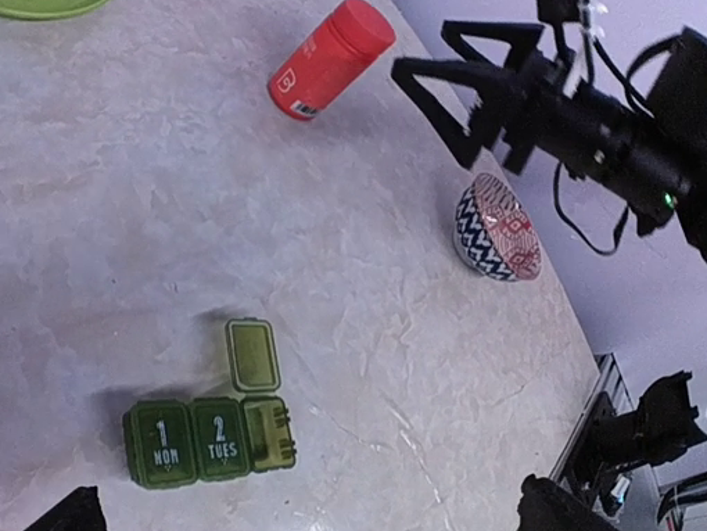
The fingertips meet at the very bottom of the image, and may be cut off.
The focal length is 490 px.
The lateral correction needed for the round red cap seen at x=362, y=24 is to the right.
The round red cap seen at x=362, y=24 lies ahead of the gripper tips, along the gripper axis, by 31.0 centimetres.
